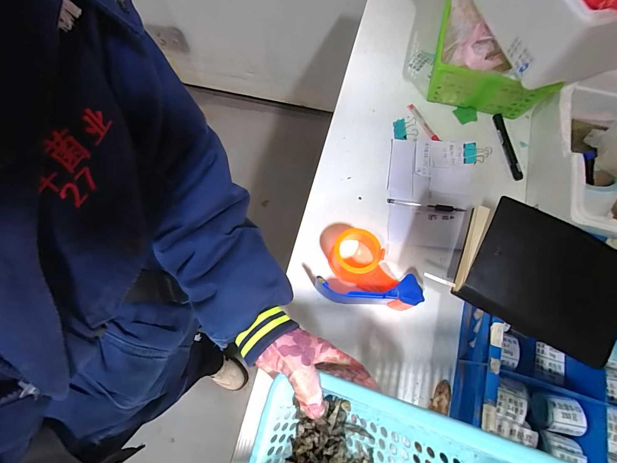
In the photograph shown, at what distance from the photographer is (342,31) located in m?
0.954

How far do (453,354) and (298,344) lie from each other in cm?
30.7

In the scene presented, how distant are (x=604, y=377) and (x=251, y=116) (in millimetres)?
1559

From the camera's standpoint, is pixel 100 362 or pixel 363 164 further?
pixel 363 164

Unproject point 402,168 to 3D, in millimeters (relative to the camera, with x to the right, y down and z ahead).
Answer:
(178, -123, 593)

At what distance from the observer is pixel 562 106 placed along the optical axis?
0.545 m

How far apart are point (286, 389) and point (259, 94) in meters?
1.426

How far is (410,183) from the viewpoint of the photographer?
581 mm

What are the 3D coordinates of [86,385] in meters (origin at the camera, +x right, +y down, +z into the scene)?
(-0.200, 0.138, 0.281)

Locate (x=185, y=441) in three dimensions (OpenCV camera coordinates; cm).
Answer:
(-43.0, 73.1, 110.3)

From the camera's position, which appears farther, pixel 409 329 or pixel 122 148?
pixel 409 329

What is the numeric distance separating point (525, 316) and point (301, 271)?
0.317m

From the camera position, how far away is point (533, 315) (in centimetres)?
40.1

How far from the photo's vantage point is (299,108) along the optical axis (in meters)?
1.519

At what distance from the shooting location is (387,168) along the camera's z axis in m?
0.597

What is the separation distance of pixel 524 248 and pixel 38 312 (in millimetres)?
468

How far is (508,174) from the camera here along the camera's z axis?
592 millimetres

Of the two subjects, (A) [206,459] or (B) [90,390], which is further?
(A) [206,459]

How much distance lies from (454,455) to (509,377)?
0.227 metres

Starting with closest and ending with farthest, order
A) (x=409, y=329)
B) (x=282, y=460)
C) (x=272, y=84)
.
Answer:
1. (x=282, y=460)
2. (x=409, y=329)
3. (x=272, y=84)

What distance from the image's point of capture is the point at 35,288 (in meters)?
0.141

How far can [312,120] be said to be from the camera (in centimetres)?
151.1

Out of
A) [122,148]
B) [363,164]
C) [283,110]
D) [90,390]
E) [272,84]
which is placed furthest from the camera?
[283,110]
